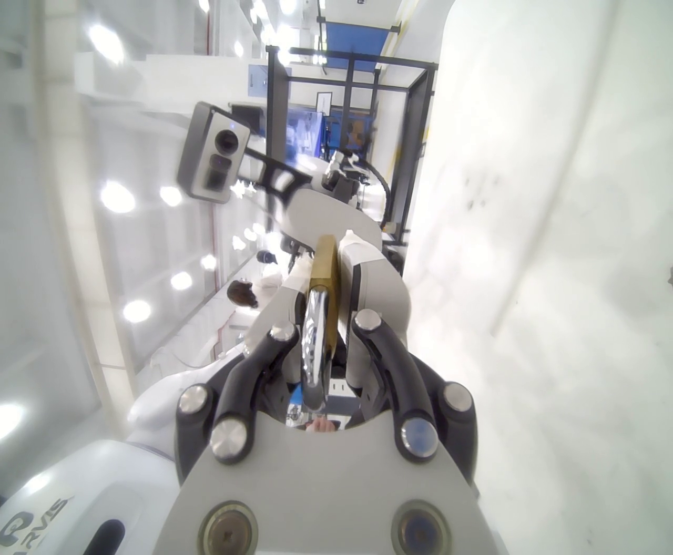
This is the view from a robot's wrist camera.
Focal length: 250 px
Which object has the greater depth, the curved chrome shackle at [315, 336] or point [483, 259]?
point [483, 259]
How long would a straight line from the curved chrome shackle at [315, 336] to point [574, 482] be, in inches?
8.2
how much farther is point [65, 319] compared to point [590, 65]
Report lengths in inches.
86.0
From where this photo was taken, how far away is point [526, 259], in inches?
8.3
